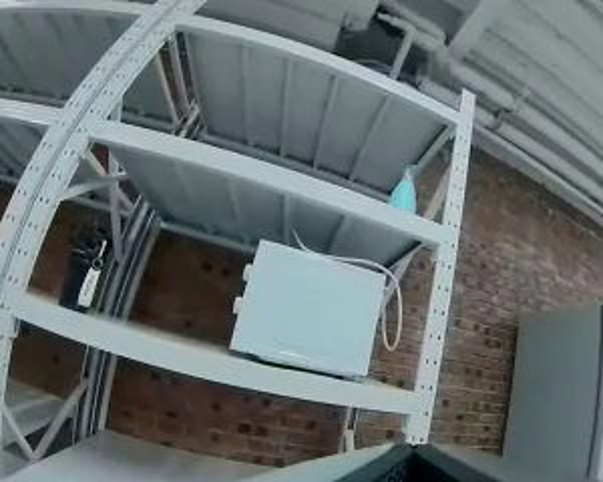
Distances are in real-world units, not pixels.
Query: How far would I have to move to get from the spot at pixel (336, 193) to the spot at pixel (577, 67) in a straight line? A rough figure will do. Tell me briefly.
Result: That's roughly 172 cm.
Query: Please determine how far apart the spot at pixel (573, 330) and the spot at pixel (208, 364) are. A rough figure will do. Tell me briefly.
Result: 133 cm
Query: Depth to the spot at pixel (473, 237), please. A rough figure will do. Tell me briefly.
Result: The depth is 143 cm.
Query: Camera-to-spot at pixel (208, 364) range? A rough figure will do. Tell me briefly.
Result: Somewhere near 55 cm.
